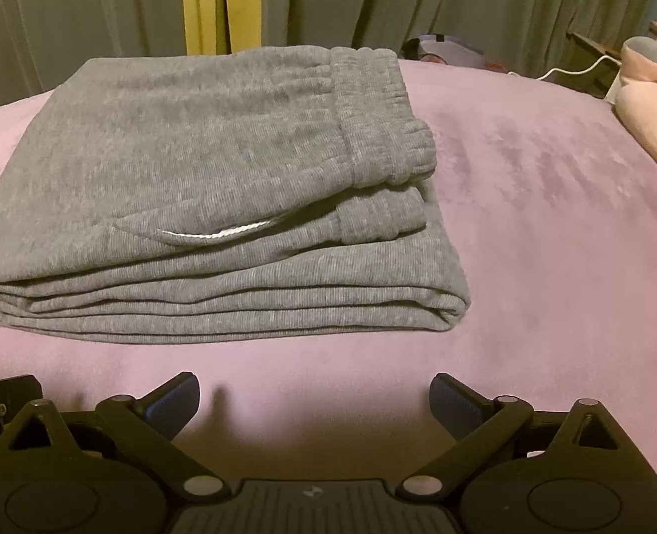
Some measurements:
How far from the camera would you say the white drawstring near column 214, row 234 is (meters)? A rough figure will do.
0.18 meters.
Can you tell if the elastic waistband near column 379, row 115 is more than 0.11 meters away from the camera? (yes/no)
Yes.
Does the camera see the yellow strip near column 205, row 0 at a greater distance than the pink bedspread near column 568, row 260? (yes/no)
Yes.
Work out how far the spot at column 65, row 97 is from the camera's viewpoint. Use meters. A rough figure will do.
0.25 meters.
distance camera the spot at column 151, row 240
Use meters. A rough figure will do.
0.17 meters.
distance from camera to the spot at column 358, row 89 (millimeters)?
228 millimeters.
